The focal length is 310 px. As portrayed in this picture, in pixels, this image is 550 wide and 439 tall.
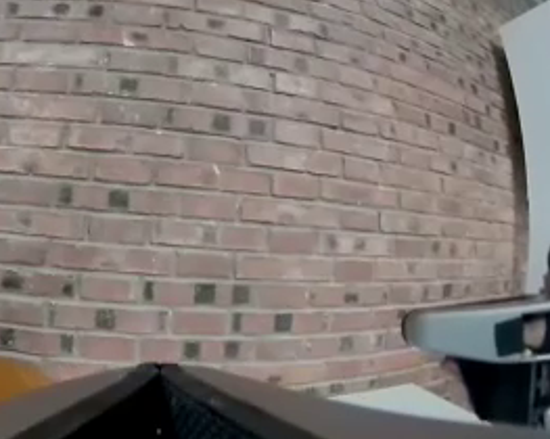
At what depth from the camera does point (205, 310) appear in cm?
60.3

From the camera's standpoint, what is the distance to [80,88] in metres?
0.497

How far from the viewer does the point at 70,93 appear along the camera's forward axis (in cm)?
48.7

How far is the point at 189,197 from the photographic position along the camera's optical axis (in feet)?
1.944

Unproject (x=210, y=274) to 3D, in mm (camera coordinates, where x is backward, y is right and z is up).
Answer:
(-608, -122, -109)

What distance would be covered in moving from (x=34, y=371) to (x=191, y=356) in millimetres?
305

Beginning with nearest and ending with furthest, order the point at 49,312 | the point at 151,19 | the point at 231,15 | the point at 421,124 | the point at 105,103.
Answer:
the point at 49,312 < the point at 105,103 < the point at 151,19 < the point at 231,15 < the point at 421,124

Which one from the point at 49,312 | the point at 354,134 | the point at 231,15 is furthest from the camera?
the point at 354,134

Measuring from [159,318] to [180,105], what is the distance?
427 mm

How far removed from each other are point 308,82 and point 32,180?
63.9cm

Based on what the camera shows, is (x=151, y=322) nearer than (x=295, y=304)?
Yes

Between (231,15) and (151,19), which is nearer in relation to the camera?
(151,19)

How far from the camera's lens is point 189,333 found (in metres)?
0.586

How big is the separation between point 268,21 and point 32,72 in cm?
54.6

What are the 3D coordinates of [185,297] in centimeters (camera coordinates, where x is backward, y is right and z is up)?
(-58.4, -16.5, -15.3)

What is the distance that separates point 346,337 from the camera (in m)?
0.759

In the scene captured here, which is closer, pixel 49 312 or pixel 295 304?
pixel 49 312

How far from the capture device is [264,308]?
66.1cm

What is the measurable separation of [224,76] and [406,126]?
1.689 feet

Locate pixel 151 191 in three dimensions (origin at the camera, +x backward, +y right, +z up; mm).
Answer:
(-558, -226, 54)

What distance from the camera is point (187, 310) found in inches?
23.04

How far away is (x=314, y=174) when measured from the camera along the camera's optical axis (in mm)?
726

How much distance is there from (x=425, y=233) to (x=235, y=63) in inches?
25.56
